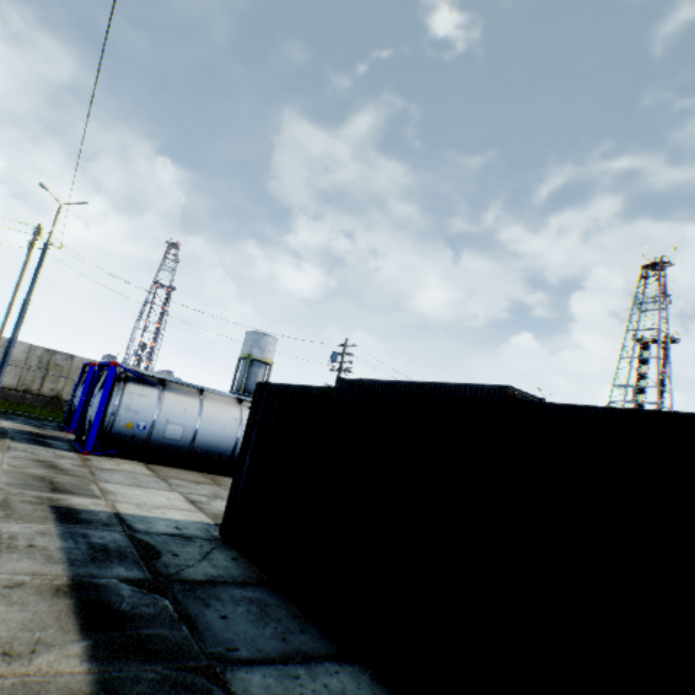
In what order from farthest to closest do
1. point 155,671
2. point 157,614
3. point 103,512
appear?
point 103,512
point 157,614
point 155,671

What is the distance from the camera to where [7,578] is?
185 inches

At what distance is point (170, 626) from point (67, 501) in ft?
16.1

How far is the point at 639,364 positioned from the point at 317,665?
73.4 m

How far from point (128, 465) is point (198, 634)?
10724 millimetres

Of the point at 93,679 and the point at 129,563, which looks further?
the point at 129,563

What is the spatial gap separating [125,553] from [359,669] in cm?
363

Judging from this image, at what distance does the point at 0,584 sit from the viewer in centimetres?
452

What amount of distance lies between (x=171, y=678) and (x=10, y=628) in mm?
1509

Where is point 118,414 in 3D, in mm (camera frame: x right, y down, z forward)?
(-7492, 2168, 14331)

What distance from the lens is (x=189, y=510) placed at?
10.0 metres

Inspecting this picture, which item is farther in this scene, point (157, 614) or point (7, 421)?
point (7, 421)

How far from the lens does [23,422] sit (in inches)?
694

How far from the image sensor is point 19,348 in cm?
2613

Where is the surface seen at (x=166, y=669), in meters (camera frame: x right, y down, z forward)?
(-1.60, 2.80, 3.90)

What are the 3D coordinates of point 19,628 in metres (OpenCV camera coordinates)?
(-2.93, 2.50, 3.85)

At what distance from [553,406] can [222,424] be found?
13.9 m

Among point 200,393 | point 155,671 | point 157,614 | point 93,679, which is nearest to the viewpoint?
point 93,679

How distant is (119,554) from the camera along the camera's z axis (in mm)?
6245

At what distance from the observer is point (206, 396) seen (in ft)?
54.2

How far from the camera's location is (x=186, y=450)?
15796 millimetres

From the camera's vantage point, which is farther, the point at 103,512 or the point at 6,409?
the point at 6,409

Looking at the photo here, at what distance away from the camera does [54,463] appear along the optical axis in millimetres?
11258
